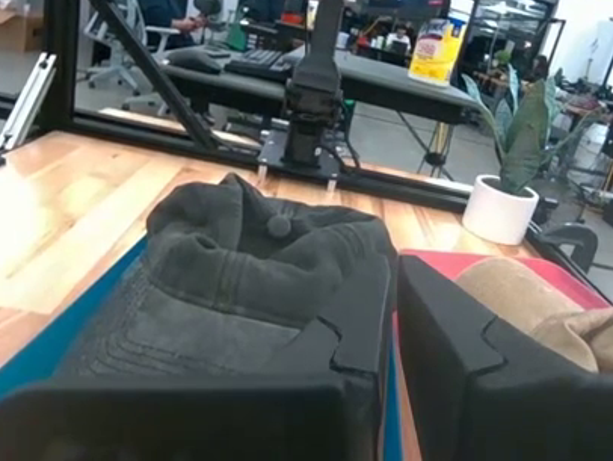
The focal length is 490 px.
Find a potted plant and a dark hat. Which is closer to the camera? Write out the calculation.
Potted plant: pixel (502, 203), depth: about 69.4 cm
Dark hat: pixel (163, 318), depth: about 23.8 cm
Compare the depths: 23.8 < 69.4
Closer to the camera: dark hat
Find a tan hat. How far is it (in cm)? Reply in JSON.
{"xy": [600, 339], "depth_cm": 34.0}
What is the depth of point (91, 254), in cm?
44.0
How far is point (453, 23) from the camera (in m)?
1.127
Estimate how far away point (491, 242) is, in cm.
70.5
